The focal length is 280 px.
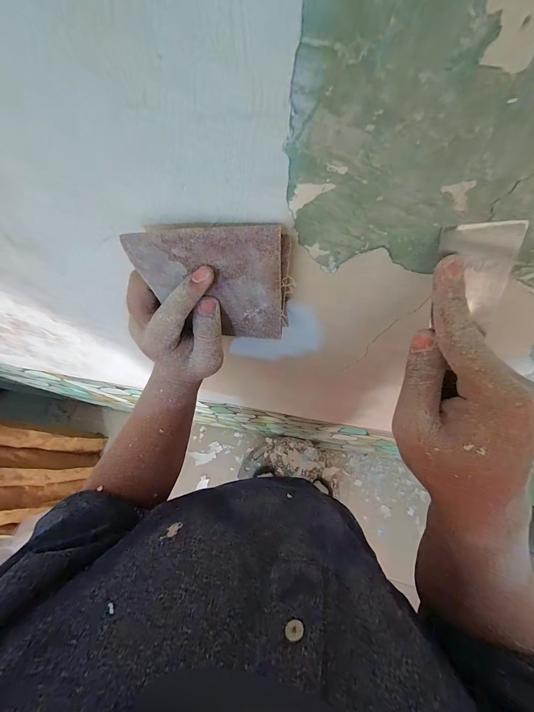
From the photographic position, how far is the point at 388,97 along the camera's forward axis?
106mm

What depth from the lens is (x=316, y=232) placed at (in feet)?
0.569

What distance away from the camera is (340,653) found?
170 millimetres

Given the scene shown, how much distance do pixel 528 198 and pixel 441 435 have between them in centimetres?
12.5

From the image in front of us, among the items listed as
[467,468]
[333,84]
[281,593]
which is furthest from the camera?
[281,593]

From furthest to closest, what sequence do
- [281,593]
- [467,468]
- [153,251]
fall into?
[281,593], [153,251], [467,468]

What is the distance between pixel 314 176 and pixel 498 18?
0.240 ft

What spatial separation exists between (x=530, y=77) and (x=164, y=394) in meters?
0.318

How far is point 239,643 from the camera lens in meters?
0.168

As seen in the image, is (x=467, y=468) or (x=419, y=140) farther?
(x=467, y=468)

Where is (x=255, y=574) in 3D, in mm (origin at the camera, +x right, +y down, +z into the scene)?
(-9, 166, 215)

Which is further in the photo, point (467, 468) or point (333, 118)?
point (467, 468)

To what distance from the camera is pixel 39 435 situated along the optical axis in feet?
4.340

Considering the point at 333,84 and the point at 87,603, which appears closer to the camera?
the point at 333,84

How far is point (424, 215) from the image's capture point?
15.0 centimetres

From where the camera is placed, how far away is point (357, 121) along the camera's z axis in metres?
0.115

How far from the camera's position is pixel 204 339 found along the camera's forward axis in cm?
23.3

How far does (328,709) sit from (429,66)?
28.5cm

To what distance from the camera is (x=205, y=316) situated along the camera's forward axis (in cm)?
23.0

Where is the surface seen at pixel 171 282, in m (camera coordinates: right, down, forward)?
(-0.070, -0.054, 0.209)

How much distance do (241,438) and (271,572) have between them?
164.0 cm

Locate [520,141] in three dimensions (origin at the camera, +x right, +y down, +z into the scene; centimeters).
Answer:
(10.0, -8.4, 11.1)

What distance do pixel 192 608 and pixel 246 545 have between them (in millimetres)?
70
